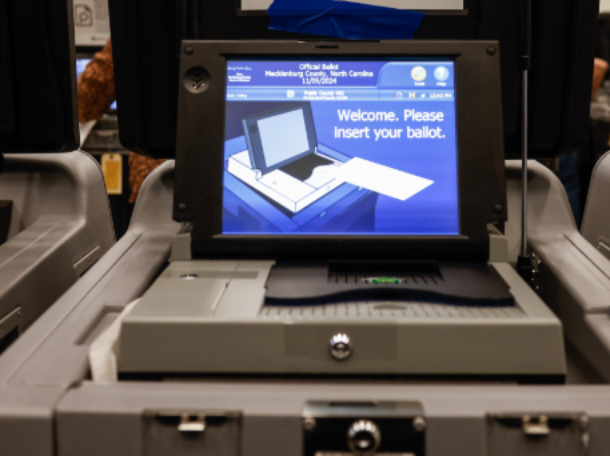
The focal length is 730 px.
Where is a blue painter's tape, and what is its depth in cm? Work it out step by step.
Location: (341, 19)
Edges: (268, 12), (421, 24)
Apparent size = √((421 - 268)² + (24 - 12)²) = 153 px
Actual size ≈ 18.9 cm
Depth = focal length × actual size / apparent size = 730 × 18.9 / 153 = 90.2 cm
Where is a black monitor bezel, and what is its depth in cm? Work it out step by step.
Location: (341, 247)
Edges: (178, 154), (503, 151)
Apparent size = √((503 - 178)² + (154 - 151)²) = 325 px
Actual size ≈ 33.2 cm
Depth = focal length × actual size / apparent size = 730 × 33.2 / 325 = 74.6 cm
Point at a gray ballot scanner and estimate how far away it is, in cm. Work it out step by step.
Location: (342, 222)
Edges: (178, 206), (506, 242)
Apparent size = √((506 - 178)² + (242 - 206)²) = 330 px
Actual size ≈ 33.3 cm
Depth = focal length × actual size / apparent size = 730 × 33.3 / 330 = 73.7 cm
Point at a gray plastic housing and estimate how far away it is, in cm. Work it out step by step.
Location: (314, 328)
Edges: (122, 320), (558, 340)
Apparent size = √((558 - 122)² + (340 - 320)²) = 436 px
Actual size ≈ 35.3 cm
Depth = focal length × actual size / apparent size = 730 × 35.3 / 436 = 59.1 cm
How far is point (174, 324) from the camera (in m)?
0.584
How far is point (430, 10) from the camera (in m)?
0.900
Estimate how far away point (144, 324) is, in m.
0.584
